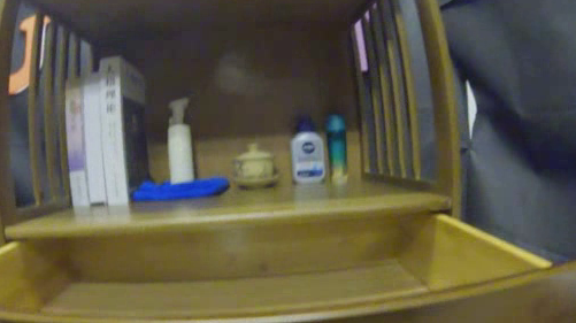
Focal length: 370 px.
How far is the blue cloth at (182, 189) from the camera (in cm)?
60.1
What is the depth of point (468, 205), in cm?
98.0
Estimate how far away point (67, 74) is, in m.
0.54
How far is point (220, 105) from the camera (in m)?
0.70
